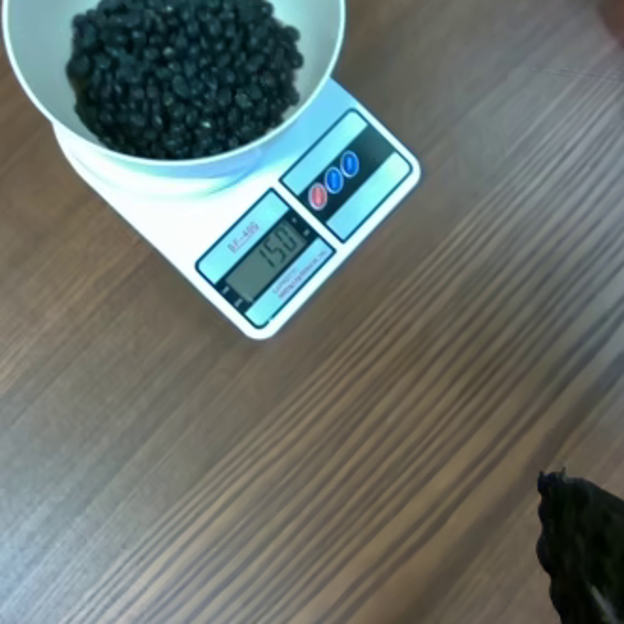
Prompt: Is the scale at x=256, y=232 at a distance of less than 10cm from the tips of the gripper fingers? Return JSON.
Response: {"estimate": false}

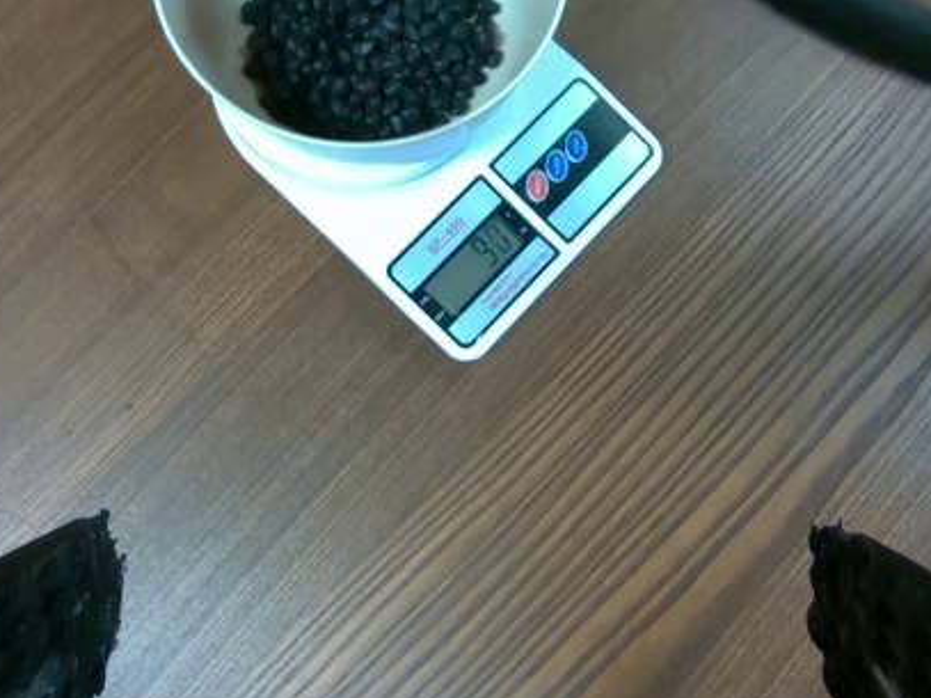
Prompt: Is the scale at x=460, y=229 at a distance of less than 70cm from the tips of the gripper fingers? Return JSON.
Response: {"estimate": true}

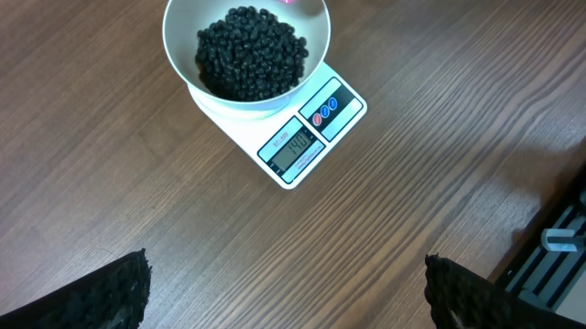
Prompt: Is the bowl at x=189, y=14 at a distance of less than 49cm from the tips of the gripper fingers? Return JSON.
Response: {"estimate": true}

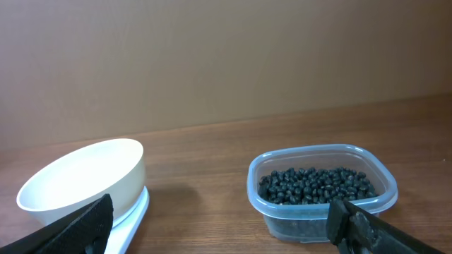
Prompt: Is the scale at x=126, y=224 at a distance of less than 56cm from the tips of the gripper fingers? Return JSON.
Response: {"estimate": true}

